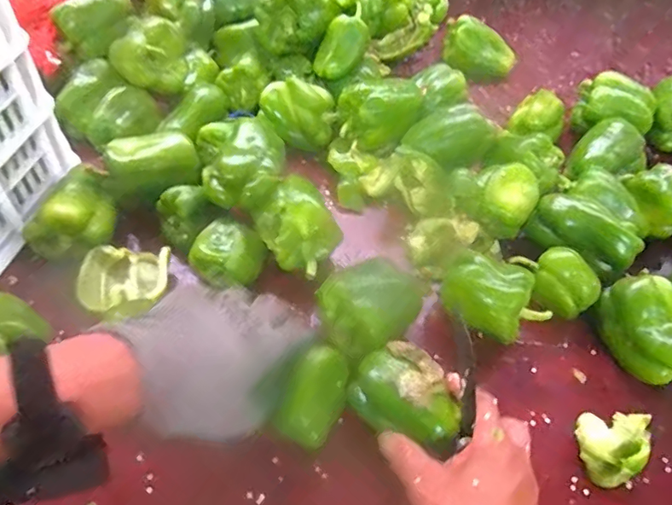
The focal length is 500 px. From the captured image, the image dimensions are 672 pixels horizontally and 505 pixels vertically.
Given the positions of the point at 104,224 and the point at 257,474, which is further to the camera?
the point at 104,224

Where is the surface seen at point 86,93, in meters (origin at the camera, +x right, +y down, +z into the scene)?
(-0.320, -0.204, 0.647)

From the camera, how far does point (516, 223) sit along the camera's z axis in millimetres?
552

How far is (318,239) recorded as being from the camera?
0.541 m

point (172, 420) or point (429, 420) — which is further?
point (429, 420)

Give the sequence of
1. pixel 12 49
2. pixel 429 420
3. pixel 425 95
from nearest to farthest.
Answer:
1. pixel 429 420
2. pixel 12 49
3. pixel 425 95

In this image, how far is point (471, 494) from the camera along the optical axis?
1.101 feet

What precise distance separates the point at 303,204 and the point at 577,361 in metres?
0.329

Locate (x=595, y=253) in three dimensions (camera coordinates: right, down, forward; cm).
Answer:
(27.8, 0.1, 54.0)

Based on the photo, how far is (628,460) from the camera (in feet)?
1.392

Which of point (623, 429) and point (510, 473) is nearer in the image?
point (510, 473)

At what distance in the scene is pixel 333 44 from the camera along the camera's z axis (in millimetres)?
681

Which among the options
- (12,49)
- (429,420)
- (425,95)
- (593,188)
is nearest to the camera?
(429,420)

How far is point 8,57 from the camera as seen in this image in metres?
0.485

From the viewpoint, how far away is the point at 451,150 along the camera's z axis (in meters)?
0.627

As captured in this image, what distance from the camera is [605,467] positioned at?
439mm

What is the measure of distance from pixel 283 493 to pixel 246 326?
0.156 meters

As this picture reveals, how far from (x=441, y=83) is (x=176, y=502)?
58.8 centimetres

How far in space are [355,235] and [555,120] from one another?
32.6cm

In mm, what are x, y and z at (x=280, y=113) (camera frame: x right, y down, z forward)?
(-73, -186, 672)

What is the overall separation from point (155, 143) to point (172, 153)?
0.82 inches

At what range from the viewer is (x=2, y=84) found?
0.488 m

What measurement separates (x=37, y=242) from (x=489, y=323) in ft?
1.529
